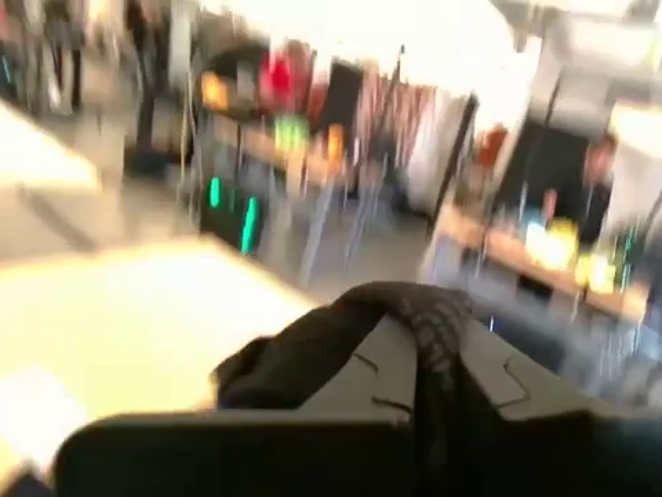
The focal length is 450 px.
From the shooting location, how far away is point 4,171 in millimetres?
1667

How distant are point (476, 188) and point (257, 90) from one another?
200.9 centimetres

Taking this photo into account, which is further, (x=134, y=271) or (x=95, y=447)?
(x=134, y=271)

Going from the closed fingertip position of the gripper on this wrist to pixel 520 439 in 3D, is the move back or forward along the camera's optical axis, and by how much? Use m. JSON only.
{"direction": "back", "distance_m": 0.058}

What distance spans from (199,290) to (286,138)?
8.669 ft

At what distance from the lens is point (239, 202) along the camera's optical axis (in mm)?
3515

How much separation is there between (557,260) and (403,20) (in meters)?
2.41

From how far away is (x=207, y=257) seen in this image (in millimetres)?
1374

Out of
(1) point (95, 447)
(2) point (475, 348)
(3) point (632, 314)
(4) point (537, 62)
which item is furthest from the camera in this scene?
(4) point (537, 62)

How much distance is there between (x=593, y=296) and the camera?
7.476 feet

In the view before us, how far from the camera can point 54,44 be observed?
4.91 metres

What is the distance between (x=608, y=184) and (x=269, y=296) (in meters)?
2.68

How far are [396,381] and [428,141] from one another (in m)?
3.90

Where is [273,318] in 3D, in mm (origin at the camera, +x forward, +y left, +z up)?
(1143, 141, -174)

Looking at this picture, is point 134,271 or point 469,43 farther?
point 469,43

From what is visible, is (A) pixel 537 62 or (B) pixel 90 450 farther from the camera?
(A) pixel 537 62

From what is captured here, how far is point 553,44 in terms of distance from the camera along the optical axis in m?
3.37

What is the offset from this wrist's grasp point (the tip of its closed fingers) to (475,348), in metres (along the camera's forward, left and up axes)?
(-0.033, -0.004, 0.002)

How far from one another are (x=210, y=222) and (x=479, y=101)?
2377mm

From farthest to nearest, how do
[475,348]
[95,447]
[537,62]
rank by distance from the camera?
[537,62], [475,348], [95,447]

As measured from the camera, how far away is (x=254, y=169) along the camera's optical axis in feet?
12.56

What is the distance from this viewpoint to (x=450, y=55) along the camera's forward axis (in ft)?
11.69

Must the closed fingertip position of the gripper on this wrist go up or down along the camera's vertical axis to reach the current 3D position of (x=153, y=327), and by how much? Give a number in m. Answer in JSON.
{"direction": "down", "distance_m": 0.148}

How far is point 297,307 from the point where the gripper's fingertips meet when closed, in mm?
1135

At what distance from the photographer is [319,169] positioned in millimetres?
3541

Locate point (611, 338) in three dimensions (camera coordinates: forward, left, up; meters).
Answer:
(2.269, -1.510, -0.487)

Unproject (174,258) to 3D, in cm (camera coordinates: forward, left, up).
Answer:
(131.0, 43.8, -2.9)
